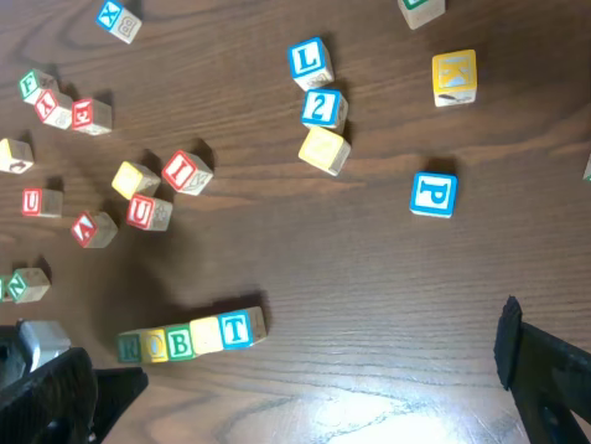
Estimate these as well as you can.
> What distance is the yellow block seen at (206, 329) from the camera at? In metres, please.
It's about 0.361 metres away.
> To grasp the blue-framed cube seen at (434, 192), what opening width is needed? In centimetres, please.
3.0 centimetres, roughly.
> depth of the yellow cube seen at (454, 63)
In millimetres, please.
About 297 millimetres from the camera.
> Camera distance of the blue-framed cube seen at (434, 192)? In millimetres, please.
Its depth is about 297 millimetres.
